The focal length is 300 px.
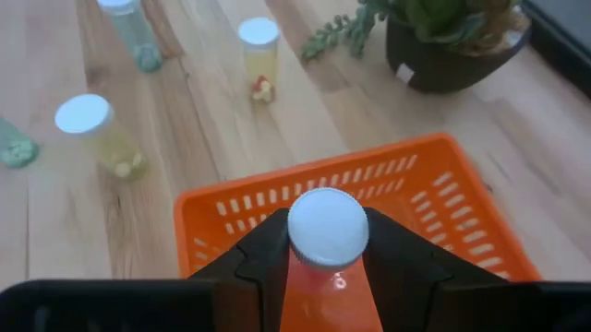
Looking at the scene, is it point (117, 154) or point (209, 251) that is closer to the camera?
point (209, 251)

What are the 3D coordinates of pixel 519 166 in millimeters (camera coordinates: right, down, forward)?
(172, -1, 228)

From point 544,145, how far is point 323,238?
24.6 cm

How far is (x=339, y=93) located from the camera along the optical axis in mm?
253

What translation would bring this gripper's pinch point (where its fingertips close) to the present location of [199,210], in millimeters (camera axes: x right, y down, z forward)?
(-59, 3, 41)

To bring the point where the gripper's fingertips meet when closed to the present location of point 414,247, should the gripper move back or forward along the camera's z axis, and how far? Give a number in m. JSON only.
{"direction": "back", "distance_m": 0.036}

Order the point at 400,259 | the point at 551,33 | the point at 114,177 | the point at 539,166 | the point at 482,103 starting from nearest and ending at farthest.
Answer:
the point at 400,259 < the point at 114,177 < the point at 539,166 < the point at 482,103 < the point at 551,33

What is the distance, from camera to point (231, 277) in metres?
0.059

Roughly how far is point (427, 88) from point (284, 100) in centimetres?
11.7

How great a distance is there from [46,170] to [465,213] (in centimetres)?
27.1

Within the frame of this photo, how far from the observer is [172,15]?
0.289 metres

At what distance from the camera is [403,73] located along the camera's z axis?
0.245 metres

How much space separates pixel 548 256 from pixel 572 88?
0.564 ft

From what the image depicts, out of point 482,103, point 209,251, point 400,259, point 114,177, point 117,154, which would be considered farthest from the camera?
point 482,103

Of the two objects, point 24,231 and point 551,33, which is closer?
point 24,231

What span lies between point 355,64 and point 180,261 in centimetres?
22.1

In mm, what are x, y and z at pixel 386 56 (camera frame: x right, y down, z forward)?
(84, -103, 277)

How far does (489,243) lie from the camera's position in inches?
5.98

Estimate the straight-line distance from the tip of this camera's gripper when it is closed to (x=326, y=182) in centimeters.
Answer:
5.9

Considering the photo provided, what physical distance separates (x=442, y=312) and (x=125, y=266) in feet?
0.602

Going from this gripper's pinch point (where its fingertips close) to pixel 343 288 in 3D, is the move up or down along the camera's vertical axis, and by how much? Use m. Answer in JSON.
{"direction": "down", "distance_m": 0.054}

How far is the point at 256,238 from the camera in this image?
78 millimetres

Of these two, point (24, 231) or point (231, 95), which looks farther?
point (231, 95)

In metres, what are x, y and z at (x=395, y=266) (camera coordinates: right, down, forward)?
(0.025, 0.025, 0.074)

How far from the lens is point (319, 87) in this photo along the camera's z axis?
0.255m

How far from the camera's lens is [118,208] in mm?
196

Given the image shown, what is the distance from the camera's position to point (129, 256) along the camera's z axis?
182 millimetres
